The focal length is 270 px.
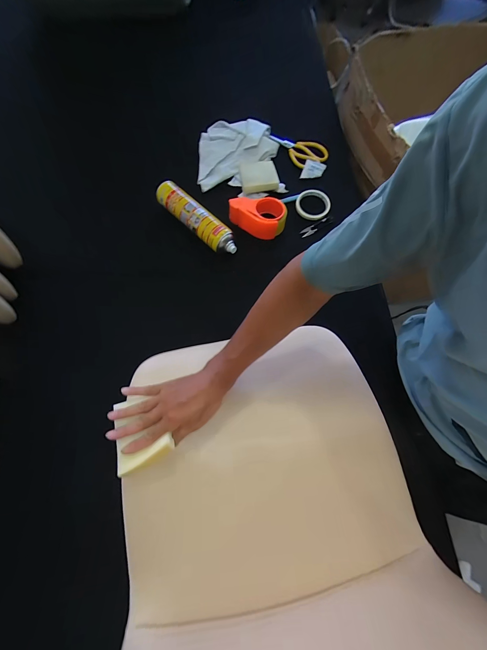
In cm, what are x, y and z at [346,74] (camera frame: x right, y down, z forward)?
(67.2, -163.2, 174.1)

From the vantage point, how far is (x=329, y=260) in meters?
0.332

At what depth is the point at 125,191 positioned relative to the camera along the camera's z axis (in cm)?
81.6

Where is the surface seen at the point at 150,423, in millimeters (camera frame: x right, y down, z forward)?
(-149, 157, 427)

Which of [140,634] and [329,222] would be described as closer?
[140,634]

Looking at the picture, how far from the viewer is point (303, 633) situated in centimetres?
36.7

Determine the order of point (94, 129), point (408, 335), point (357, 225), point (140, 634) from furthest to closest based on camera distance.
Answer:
point (94, 129) → point (408, 335) → point (140, 634) → point (357, 225)

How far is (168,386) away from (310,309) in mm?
269

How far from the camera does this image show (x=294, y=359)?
1.709 ft

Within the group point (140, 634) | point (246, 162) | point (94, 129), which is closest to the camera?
point (140, 634)

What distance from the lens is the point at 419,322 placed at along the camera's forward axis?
500mm

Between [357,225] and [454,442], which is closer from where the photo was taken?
[357,225]

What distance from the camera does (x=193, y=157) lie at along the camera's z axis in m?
0.765

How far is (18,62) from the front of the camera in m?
0.488

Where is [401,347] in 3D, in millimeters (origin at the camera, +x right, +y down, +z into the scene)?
(302, 43, 508)

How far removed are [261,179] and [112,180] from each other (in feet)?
1.391

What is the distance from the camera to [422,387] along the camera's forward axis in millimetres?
433

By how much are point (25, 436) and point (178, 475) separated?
0.367 meters

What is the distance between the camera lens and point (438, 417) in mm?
413

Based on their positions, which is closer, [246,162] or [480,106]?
[480,106]

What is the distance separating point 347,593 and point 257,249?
673 mm

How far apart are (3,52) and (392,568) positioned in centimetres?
107.8

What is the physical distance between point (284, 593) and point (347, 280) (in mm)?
475
